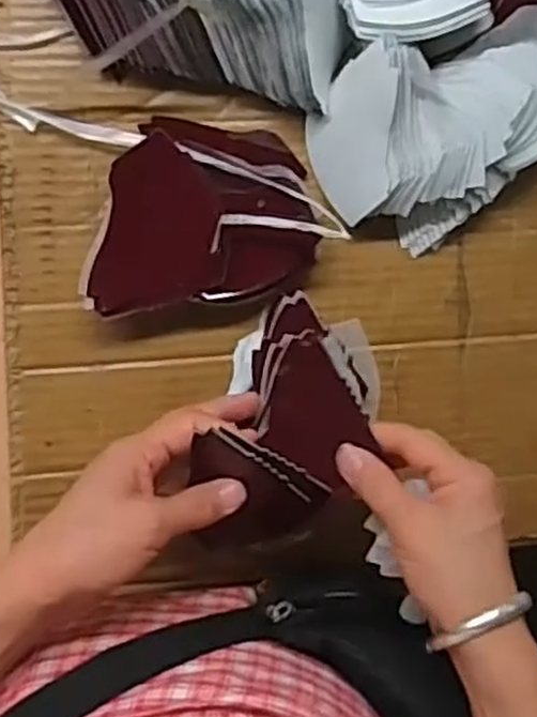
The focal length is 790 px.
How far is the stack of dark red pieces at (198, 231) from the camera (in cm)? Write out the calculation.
Edge pixels: (97, 236), (345, 234)
Actual span: about 15.1 cm
Span in pixels = sqrt((345 - 97)^2 + (236 - 234)^2) = 248 px
Depth = focal length * actual span / span in pixels = 790 * 15.1 / 248 = 48.1 cm
